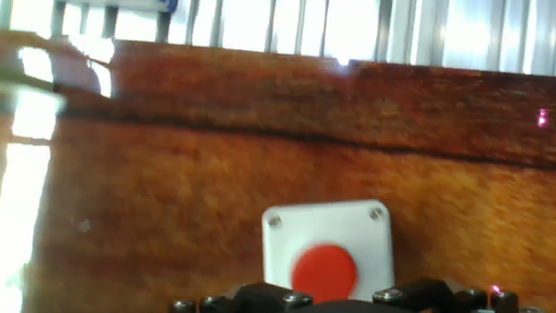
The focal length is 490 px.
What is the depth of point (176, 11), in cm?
36.0
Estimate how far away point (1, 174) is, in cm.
35.4
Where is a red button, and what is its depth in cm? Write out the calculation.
Location: (324, 273)
Edge pixels: (292, 274), (356, 274)
Size in pixels = 356 - 292 = 64 px
Actual size ≈ 3.2 cm
Distance from the camera = focal length · actual size / size in pixels = 490 · 3.2 / 64 = 24.5 cm
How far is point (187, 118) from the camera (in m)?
0.353
